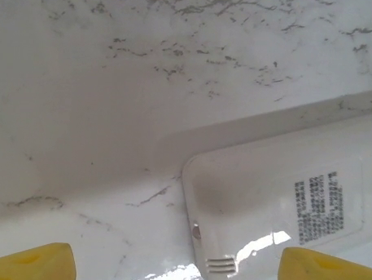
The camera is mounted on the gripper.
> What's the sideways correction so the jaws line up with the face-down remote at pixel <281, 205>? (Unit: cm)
That's 3.8 centimeters to the right.
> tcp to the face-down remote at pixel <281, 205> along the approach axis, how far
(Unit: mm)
Approximately 26 millimeters.
